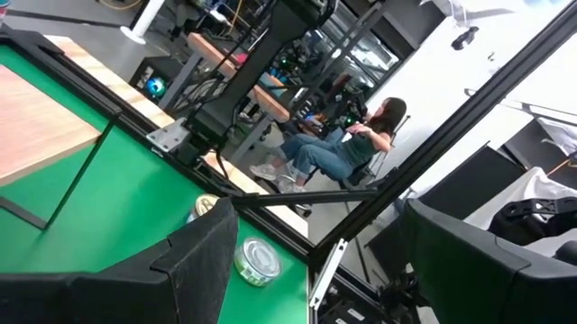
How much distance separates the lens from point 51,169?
398mm

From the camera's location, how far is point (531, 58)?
0.505 m

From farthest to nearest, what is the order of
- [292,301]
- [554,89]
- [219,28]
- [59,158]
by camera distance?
[219,28]
[554,89]
[292,301]
[59,158]

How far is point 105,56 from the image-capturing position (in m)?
2.547

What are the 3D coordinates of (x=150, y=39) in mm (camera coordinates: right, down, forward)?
(-1785, -1594, 3661)

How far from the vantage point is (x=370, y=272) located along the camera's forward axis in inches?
124.70

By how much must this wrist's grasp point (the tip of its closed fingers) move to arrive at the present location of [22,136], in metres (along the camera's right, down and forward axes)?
(-0.216, -0.041, 0.112)

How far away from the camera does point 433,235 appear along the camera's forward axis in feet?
0.273

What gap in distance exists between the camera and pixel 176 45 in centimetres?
416.1

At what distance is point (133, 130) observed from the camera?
1.870ft

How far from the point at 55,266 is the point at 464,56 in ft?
16.325

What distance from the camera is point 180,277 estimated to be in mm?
62

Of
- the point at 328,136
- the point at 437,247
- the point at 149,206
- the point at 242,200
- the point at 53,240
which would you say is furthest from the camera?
the point at 328,136

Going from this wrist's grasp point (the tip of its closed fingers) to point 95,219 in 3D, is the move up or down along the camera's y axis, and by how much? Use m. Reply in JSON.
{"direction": "down", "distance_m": 0.053}

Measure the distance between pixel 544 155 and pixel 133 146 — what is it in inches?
199.03

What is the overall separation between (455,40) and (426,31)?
51.8cm

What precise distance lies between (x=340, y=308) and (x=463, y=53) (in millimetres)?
4598

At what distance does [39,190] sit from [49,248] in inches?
3.49

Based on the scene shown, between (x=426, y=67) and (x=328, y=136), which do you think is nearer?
(x=328, y=136)

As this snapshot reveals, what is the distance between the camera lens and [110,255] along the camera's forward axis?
36.5cm

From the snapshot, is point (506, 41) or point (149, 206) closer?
point (149, 206)

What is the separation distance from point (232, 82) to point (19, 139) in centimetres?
36.2

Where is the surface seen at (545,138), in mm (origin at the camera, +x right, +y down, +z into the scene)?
(3456, -365, 3918)

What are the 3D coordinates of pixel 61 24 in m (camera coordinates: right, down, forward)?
(-1.934, -1.184, 2.433)

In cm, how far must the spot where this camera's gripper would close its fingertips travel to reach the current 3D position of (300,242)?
60.2

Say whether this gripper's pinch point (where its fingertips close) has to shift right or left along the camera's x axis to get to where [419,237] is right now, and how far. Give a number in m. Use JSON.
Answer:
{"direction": "right", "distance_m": 0.030}

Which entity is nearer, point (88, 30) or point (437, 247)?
point (437, 247)
